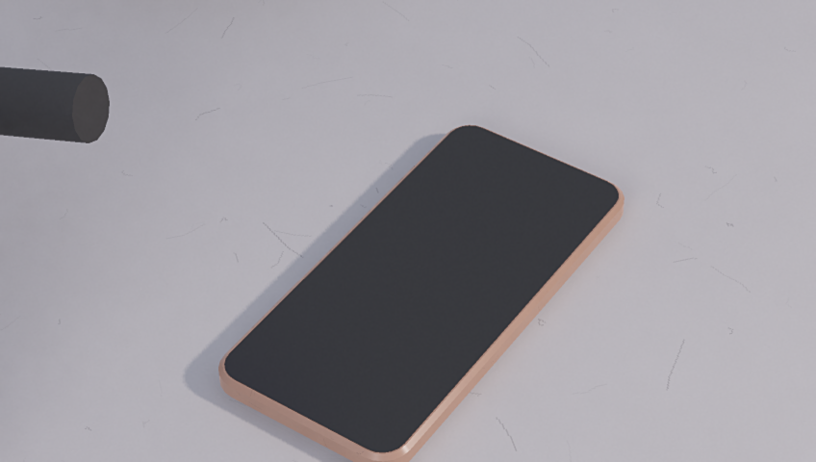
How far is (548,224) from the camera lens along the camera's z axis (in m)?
0.67

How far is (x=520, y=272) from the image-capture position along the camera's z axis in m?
0.66

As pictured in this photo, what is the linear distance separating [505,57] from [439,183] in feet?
0.27

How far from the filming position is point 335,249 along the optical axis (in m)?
0.67

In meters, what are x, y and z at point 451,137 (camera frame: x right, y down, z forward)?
(0.015, -0.033, 0.705)

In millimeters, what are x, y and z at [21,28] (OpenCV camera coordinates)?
(-148, -78, 767)

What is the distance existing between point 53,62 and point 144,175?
0.249 ft

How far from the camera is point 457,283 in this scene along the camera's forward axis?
65.3cm

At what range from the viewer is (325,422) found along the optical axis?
611 millimetres

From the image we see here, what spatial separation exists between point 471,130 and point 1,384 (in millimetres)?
188

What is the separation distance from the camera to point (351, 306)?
0.65 metres

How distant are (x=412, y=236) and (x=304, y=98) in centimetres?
9.1

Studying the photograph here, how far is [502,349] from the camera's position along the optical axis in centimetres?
63.7

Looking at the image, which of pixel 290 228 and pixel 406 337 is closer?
pixel 406 337

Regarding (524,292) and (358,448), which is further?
(524,292)

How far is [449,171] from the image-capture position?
0.69m

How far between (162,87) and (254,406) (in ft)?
0.54

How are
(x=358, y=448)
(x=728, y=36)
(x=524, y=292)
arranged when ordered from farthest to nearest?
(x=728, y=36) → (x=524, y=292) → (x=358, y=448)

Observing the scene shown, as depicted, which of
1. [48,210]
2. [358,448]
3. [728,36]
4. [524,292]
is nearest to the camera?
[358,448]

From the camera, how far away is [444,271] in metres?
0.66

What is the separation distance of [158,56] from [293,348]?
16.9 cm

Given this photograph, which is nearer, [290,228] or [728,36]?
[290,228]

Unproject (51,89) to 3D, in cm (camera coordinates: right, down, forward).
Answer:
(-11.2, -4.4, 62.6)
